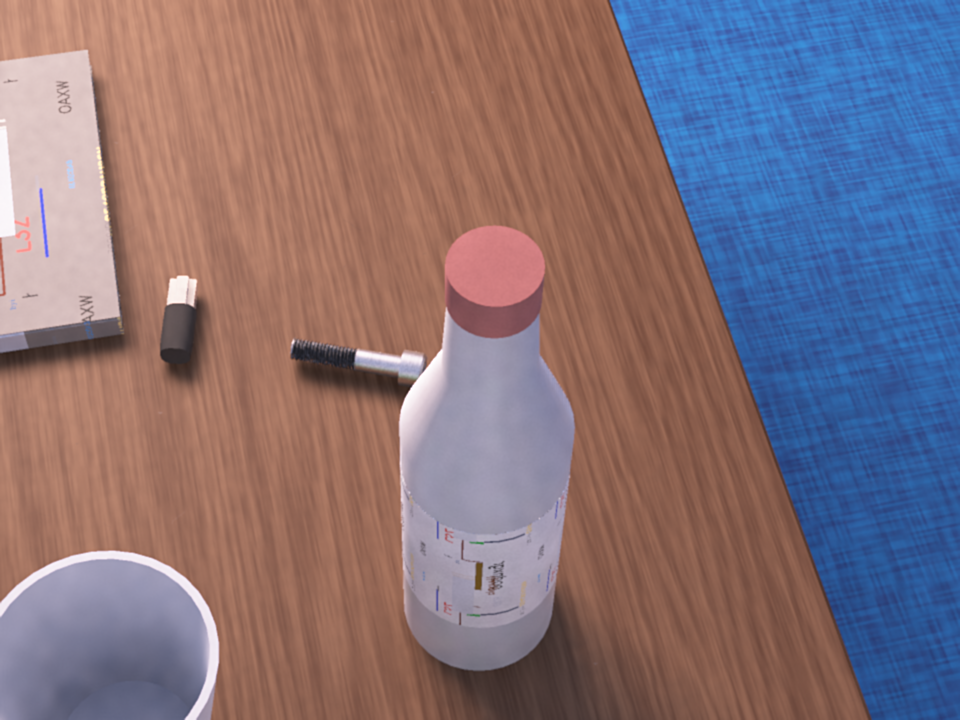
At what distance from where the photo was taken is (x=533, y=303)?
564mm

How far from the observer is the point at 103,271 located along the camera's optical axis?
827 millimetres

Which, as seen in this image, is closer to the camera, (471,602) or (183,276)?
(471,602)

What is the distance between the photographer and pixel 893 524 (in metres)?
1.746

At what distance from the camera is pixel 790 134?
2.001 meters

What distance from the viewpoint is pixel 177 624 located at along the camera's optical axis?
27.08 inches

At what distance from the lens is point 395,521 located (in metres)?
0.776

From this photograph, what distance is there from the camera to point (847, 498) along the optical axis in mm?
1760

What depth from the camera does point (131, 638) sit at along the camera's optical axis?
709 millimetres

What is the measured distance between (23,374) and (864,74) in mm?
1420

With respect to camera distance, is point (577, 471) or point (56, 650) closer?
point (56, 650)

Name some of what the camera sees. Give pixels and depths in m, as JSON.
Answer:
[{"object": "bottle", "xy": [485, 463], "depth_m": 0.615}]

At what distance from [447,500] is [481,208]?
26.3cm

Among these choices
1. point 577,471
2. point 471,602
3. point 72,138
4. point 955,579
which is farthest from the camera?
point 955,579

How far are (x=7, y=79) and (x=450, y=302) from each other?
1.316 feet

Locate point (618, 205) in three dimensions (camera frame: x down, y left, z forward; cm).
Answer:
(-7.2, -6.4, 86.9)

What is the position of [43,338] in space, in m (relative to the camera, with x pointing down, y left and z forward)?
(-0.009, 0.190, 0.815)

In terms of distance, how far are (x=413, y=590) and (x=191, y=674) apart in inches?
3.49
